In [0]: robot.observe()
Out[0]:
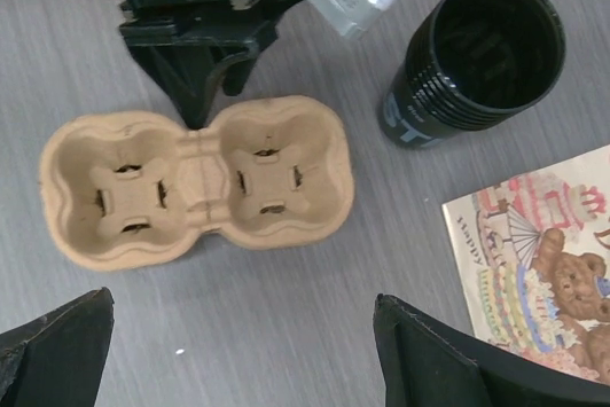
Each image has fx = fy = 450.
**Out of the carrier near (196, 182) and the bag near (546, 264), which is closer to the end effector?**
the carrier

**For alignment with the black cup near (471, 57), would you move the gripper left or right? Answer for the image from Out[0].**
right

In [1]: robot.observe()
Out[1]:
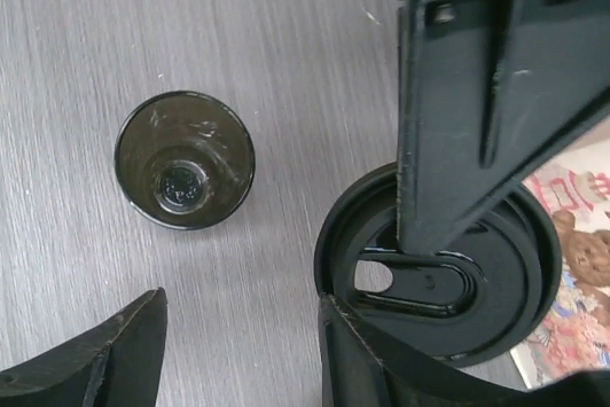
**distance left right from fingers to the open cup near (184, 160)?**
left by 5.2 cm

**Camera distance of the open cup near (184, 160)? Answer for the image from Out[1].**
37.3 cm

